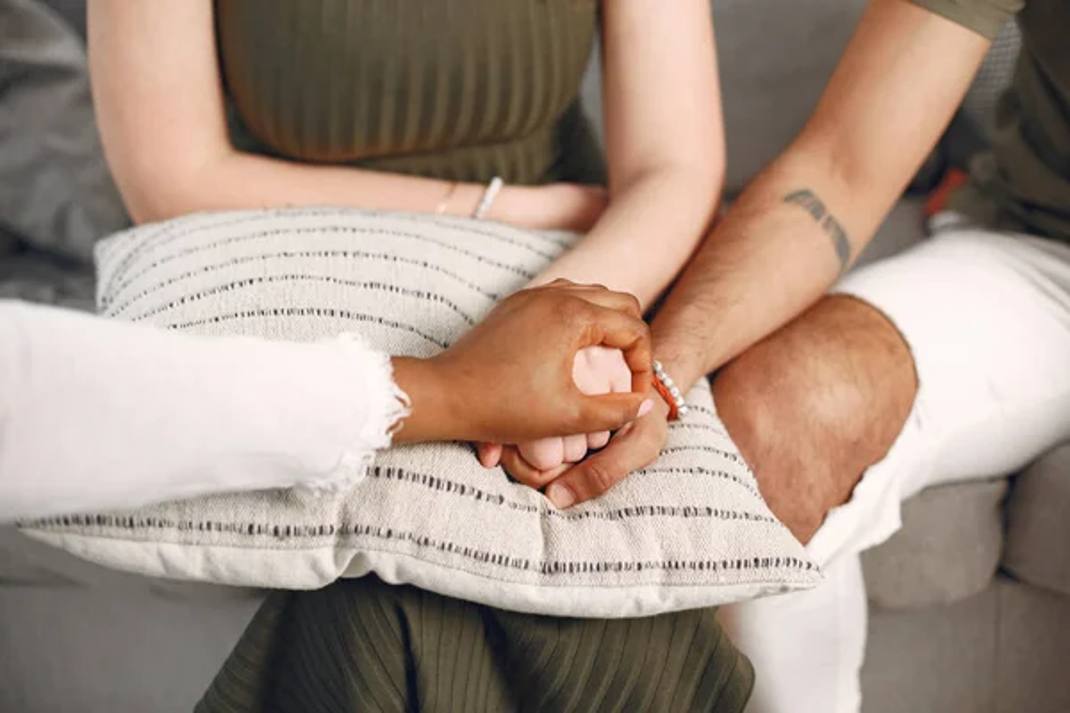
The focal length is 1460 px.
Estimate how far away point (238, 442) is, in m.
0.79
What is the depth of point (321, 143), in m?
1.10
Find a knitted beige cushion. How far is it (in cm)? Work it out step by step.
Location: (418, 487)
Opposite edges: (102, 300), (814, 583)
Apparent span = √((814 - 102)² + (583 - 300)²) = 766 px
True span ≈ 46.0 cm
Depth = focal length × true span / apparent span = 1460 × 46.0 / 766 = 87.7 cm
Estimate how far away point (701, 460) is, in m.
0.92
